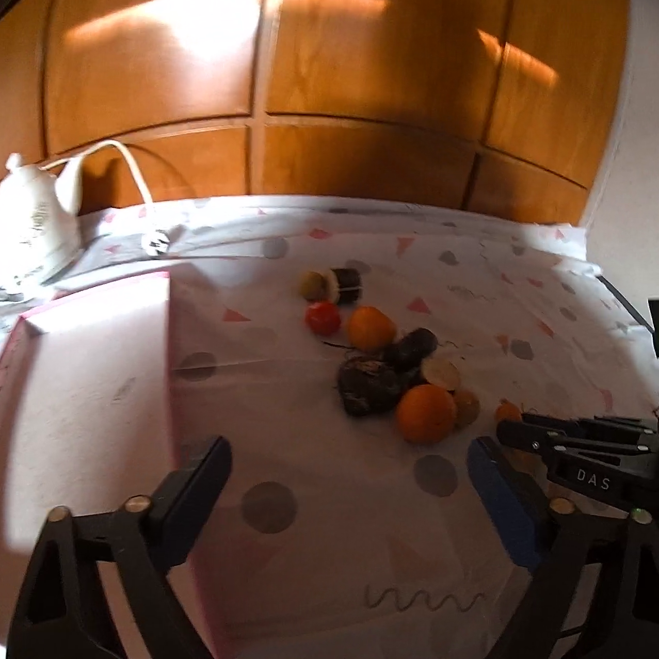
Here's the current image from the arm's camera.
**Question:** If you measured straight from the pink-rimmed shallow tray at x=114, y=440 to the red tomato at x=321, y=315 with a ruler, what would you get, in centimeters? A rough figure will do. Write numbers in words.
**Answer:** Nineteen centimetres

**Question:** I'd like the distance from the camera to the pink-rimmed shallow tray at x=114, y=440. (Unit: centimeters) A rough figure will do. Write numbers in words.
**Answer:** Sixteen centimetres

**Question:** Jaw opening for the red tomato at x=321, y=315, in centimeters? A rough figure will do. Write numbers in words.
**Answer:** Three centimetres

